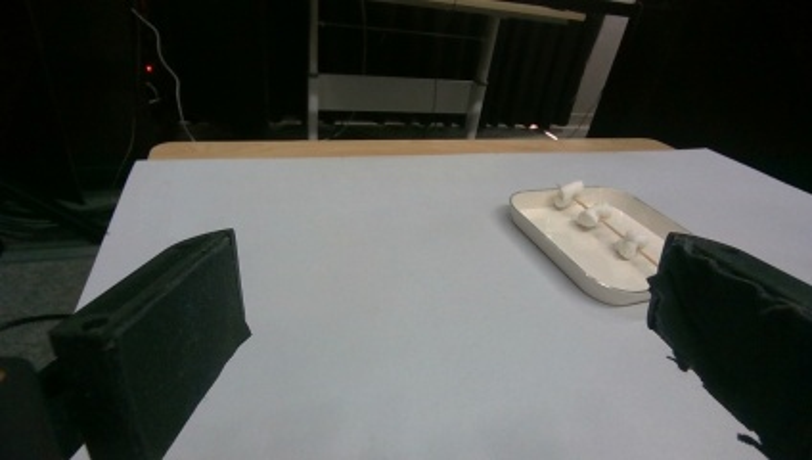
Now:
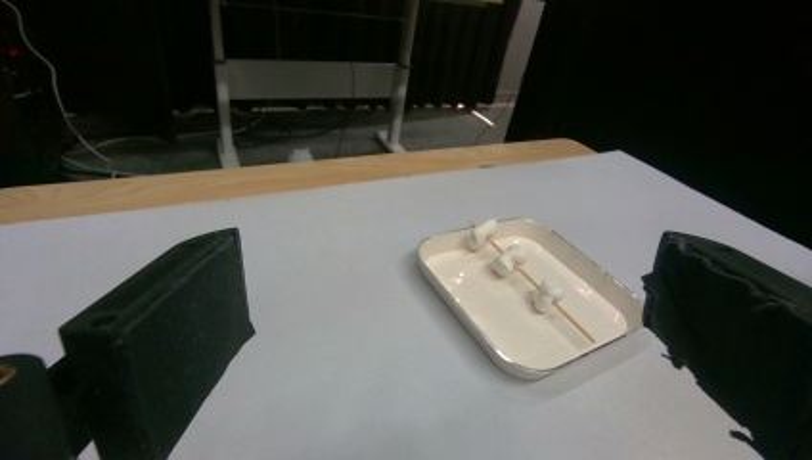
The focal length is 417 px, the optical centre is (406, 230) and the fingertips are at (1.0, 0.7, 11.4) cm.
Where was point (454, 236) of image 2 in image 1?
[542, 195]
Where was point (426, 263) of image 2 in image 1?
[518, 210]
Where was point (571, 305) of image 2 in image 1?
[654, 253]
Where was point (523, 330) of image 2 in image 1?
[609, 268]
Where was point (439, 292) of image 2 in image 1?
[529, 234]
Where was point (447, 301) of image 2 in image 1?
[537, 242]
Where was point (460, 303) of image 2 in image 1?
[551, 239]
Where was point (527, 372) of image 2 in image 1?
[615, 294]
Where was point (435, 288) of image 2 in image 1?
[525, 232]
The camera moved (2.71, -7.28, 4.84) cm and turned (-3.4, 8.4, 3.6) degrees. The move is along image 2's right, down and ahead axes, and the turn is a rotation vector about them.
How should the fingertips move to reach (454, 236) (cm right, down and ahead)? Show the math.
Match in image 1: (542, 195)
Lens distortion: small
Without the rotation = (542, 195) rotated by (3.4, -8.4, -3.6) degrees = (475, 165)
Shift in y = 165 − 236 = -71 px
Pixels from centre = 165 − 230 = -65 px
Depth = (focal length × move down − pixels from centre × move ahead) ÷ shift = (417 × (-7.28) − (-65) × 4.84) ÷ (-71) = (-3035.76 − (-314.6)) ÷ (-71) = -2721.16 ÷ (-71) = 38.3 cm
Right of the camera = (x − centre x) × depth ÷ focal length = (454 − 406) × 38.3 ÷ 417 = 4.4 cm
Down from the camera = (y − centre y) × depth ÷ focal length = (236 − 230) × 38.3 ÷ 417 = 0.6 cm
Offset = (right, down, depth) − fingertips = (4.4, 0.6, 38.3) − (1.0, 0.7, 11.4) = (3.4, -0.1, 26.9) cm
Between the fingers? no
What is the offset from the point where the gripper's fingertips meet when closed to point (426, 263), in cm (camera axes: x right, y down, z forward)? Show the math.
Match in image 1: (518, 210)
Lens distortion: small
Without the rotation = (518, 210) rotated by (3.4, -8.4, -3.6) degrees = (453, 181)
Shift in y = 181 − 263 = -82 px
Pixels from centre = 181 − 230 = -49 px
Depth = (focal length × move down − pixels from centre × move ahead) ÷ shift = (417 × (-7.28) − (-49) × 4.84) ÷ (-82) = (-3035.76 − (-237.16)) ÷ (-82) = -2798.6 ÷ (-82) = 34.1 cm
Right of the camera = (x − centre x) × depth ÷ focal length = (426 − 406) × 34.1 ÷ 417 = 1.6 cm
Down from the camera = (y − centre y) × depth ÷ focal length = (263 − 230) × 34.1 ÷ 417 = 2.7 cm
Offset = (right, down, depth) − fingertips = (1.6, 2.7, 34.1) − (1.0, 0.7, 11.4) = (0.6, 2.0, 22.7) cm
Between the fingers? no
